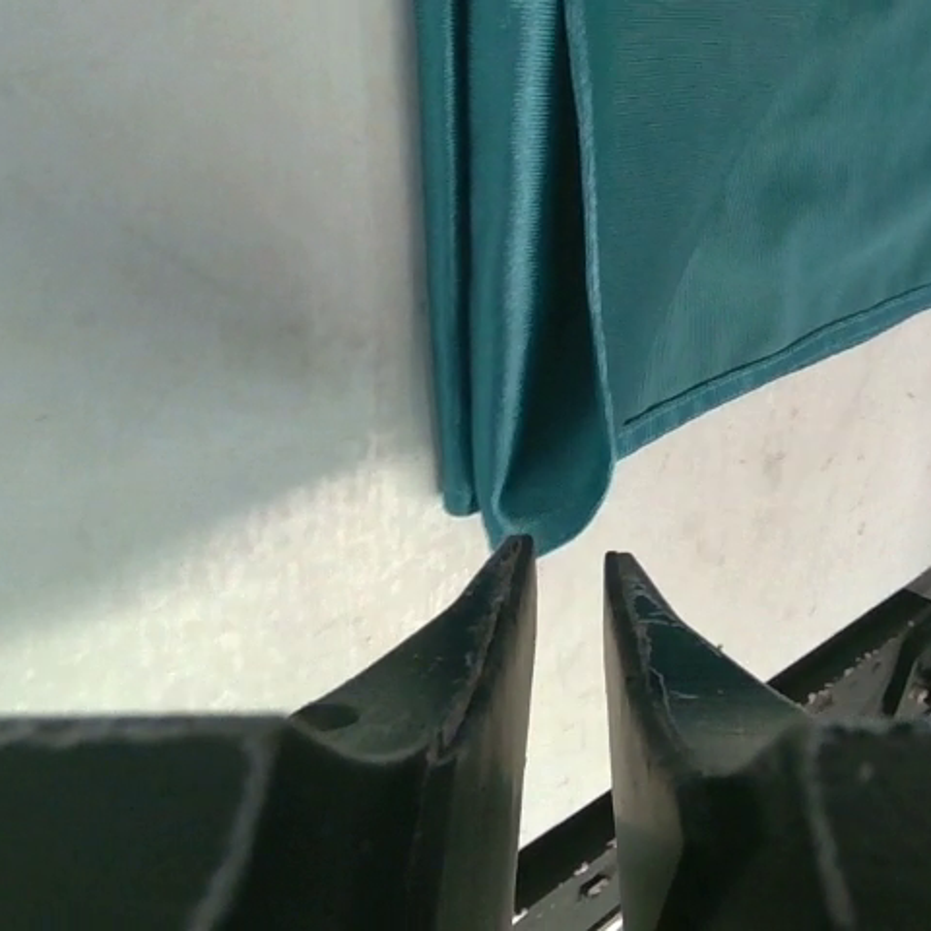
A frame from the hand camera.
**Tell me the sideways distance I'd have to cover to line up with the cloth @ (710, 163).**
0.032 meters to the right

**how far ahead of the gripper tips is the cloth along its axis**
~0.088 meters

